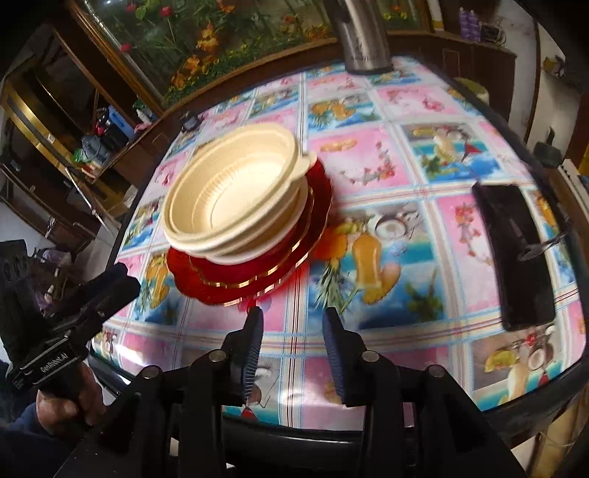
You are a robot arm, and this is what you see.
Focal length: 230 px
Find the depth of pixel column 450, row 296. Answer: roughly 15.6 centimeters
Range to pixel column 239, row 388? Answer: roughly 6.5 centimeters
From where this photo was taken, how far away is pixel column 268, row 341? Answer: roughly 19.8 centimeters
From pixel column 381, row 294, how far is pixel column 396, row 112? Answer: roughly 30.0 centimeters
